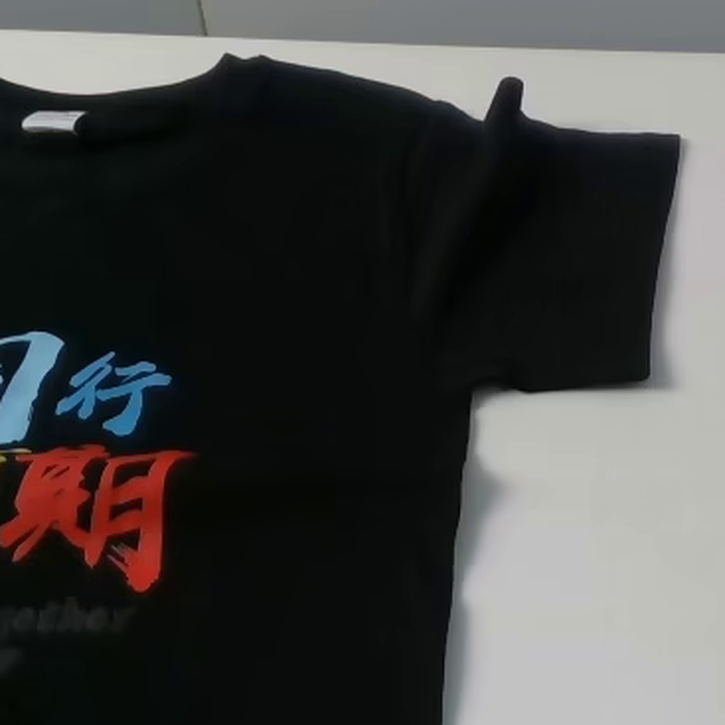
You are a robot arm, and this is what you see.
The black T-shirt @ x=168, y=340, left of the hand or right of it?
Left.
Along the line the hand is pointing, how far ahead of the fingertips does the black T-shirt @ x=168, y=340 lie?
371 mm.
